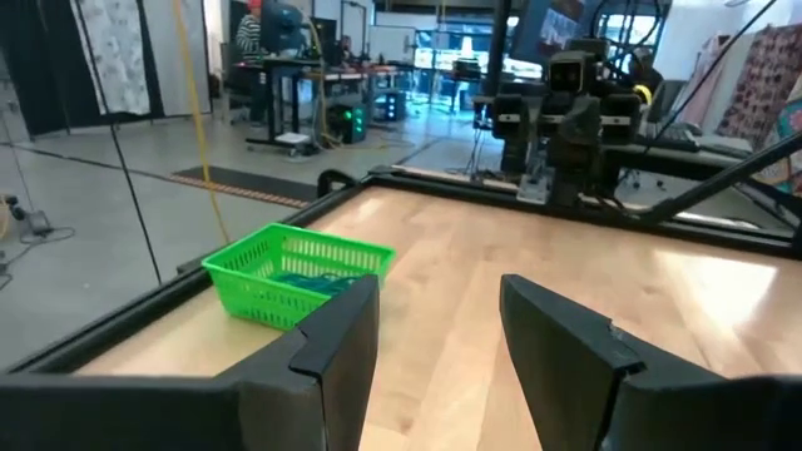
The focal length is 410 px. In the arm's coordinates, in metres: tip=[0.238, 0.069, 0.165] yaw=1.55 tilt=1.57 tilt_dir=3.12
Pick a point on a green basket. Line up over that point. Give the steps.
Green basket: pixel (285, 249)
Where the gripper would land: below the image
Error right in the image: about -0.136 m
Error up in the image: about 0.321 m
Image right, in the arm's axes = (cos(yaw), sin(yaw)) = (cos(1.55), sin(1.55)) = (0.021, 1.000)
Image up, in the arm's axes = (-sin(yaw), cos(yaw)) = (-1.000, 0.021)
Move = error right * image right + error up * image up = -0.136 * (0.021, 1.000) + 0.321 * (-1.000, 0.021) = (-0.324, -0.129) m
Target = tip + move = (0.238, 0.069) + (-0.324, -0.129) = (-0.086, -0.060) m
Distance to move = sqrt((-0.324)^2 + (-0.129)^2) = 0.349 m
Lined up before the move (within 0.02 m)? 0.349 >= 0.02, so no
